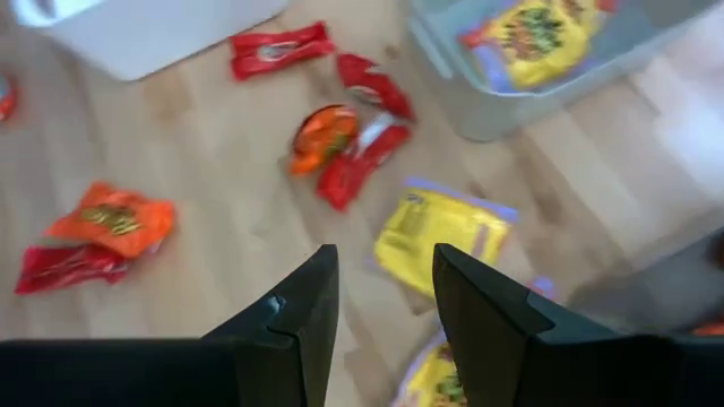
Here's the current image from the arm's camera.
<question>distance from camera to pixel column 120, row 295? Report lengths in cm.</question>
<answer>27.8 cm.</answer>
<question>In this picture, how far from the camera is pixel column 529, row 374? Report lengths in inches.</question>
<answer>2.4 in.</answer>
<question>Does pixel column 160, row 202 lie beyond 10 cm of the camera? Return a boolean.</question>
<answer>True</answer>
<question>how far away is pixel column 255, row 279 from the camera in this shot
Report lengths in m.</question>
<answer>0.271 m.</answer>
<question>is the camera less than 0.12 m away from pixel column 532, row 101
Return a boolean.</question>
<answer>False</answer>
